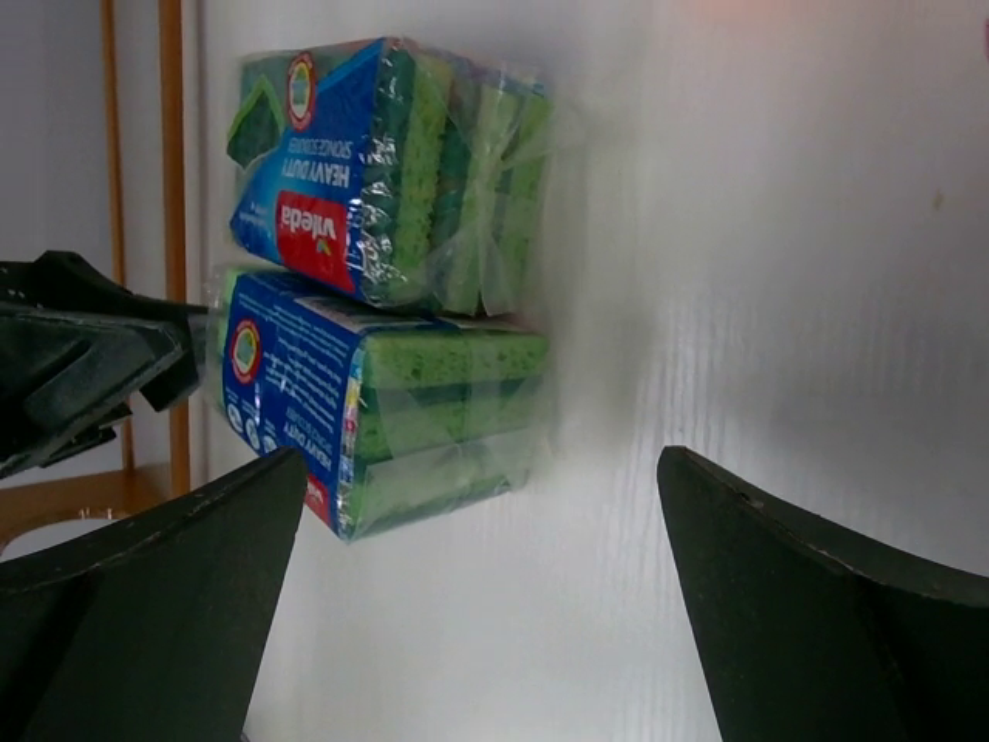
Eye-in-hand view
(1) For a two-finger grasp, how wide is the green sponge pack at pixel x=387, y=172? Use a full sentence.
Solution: Side to side, the width of the green sponge pack at pixel x=387, y=172 is about 71 millimetres.
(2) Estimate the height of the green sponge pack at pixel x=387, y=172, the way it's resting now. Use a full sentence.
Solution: The green sponge pack at pixel x=387, y=172 stands 67 millimetres high.
